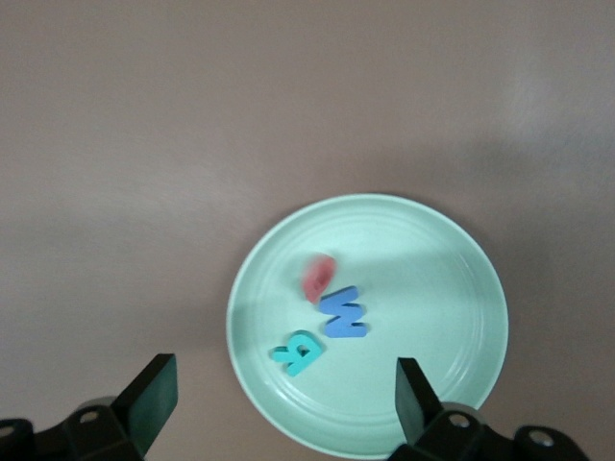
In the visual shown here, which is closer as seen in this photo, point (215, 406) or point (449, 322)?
point (449, 322)

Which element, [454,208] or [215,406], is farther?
[215,406]

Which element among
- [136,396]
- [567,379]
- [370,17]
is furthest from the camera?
[567,379]

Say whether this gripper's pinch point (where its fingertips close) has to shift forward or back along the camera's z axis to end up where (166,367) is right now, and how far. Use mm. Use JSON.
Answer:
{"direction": "back", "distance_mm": 23}

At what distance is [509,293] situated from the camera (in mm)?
283

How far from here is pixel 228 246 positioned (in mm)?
293

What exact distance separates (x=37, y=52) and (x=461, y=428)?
36.4 cm

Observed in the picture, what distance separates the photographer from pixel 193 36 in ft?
0.898

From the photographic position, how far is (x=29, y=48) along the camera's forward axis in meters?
0.283

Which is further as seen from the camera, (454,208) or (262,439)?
(262,439)

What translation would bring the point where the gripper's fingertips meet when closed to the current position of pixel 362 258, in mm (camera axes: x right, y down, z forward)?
(49, -44, 116)

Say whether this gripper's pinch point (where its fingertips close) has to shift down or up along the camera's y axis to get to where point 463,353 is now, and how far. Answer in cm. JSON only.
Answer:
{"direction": "down", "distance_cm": 2.8}

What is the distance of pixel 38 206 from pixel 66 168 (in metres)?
0.041

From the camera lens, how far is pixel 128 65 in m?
0.280

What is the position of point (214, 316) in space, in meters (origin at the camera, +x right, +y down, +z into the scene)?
(-0.078, 0.066, 0.302)

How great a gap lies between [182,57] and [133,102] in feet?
0.168

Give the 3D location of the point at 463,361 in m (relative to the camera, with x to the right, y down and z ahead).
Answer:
(0.115, 0.096, 0.279)

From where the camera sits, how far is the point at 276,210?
0.287 m

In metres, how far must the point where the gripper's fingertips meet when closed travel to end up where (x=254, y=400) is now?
0.134

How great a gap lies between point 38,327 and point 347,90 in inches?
12.59

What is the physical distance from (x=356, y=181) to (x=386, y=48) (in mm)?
97

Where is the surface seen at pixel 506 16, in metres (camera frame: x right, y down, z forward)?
(0.137, -0.152, 0.258)

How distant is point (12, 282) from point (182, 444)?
198mm

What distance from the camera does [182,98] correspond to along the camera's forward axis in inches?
11.03

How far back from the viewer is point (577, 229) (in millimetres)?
273

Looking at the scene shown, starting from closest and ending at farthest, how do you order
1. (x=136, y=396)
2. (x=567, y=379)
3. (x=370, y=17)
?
(x=136, y=396)
(x=370, y=17)
(x=567, y=379)

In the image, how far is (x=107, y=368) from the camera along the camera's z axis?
1.031ft
